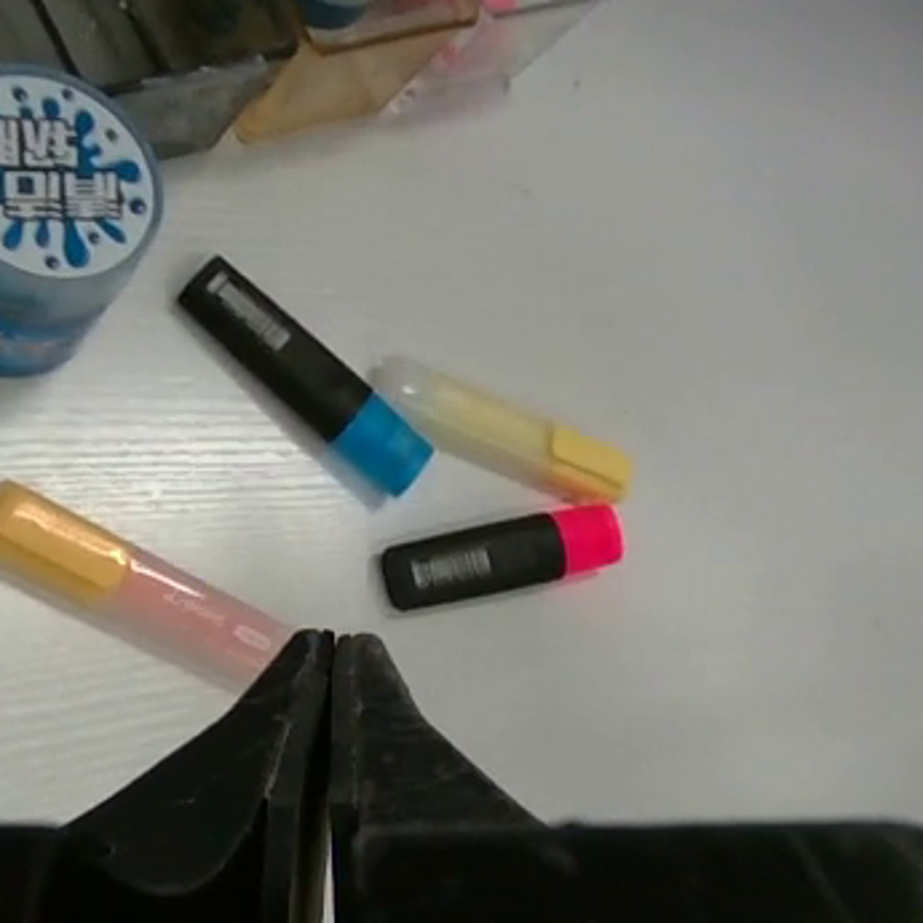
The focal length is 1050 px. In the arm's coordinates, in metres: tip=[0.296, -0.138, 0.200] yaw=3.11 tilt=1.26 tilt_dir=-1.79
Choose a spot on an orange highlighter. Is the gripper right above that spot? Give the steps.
Orange highlighter: pixel (25, 536)
Where the gripper would land: (36, 774)
Gap right in the picture ≈ -0.013 m
Gap up in the picture ≈ 0.066 m
Picture right, in the arm's axes = (cos(yaw), sin(yaw)) = (cos(3.11), sin(3.11)) = (-1.000, 0.032)
Picture up, in the arm's axes = (-sin(yaw), cos(yaw)) = (-0.032, -1.000)
Move = gap right × picture right + gap up × picture up = -0.013 × (-1.000, 0.032) + 0.066 × (-0.032, -1.000) = (0.011, -0.066) m
Goal = tip + move = (0.296, -0.138) + (0.011, -0.066) = (0.307, -0.204) m
Length of the move = √(0.011² + (-0.066)²) = 0.067 m
Lined up (within 0.02 m)? 0.067 ≥ 0.02, so no
